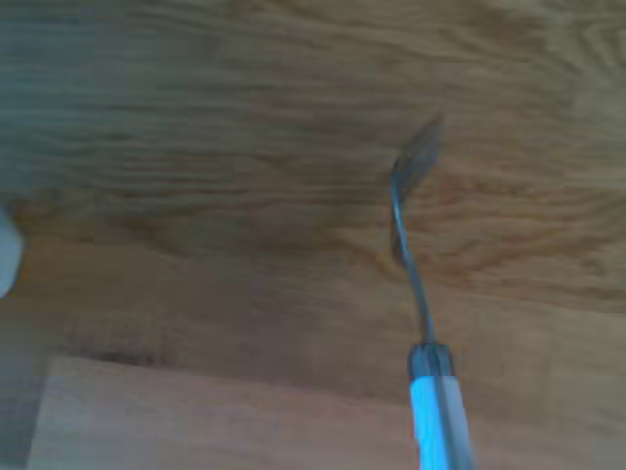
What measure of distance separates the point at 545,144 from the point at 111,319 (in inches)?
7.07

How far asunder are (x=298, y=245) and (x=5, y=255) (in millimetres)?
113

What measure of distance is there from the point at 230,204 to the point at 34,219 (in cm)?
7.8

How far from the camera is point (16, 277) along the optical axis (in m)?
0.233

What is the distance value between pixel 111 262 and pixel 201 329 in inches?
1.75

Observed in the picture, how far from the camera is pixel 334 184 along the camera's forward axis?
228mm

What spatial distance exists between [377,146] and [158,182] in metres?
0.087

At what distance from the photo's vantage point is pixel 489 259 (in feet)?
0.734

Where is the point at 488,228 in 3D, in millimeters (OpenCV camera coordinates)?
(64, -4, 224)

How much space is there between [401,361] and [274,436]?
55 millimetres

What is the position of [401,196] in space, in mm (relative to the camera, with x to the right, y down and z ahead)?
(31, -16, 226)

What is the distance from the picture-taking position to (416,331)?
8.90 inches

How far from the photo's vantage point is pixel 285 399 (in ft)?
0.733

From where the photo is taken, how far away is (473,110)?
22.5cm

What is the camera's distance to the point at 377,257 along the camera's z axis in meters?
0.227

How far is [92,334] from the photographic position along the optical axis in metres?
0.230

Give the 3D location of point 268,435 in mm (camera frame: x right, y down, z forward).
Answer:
(-20, 74, 221)

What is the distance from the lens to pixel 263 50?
0.231 metres
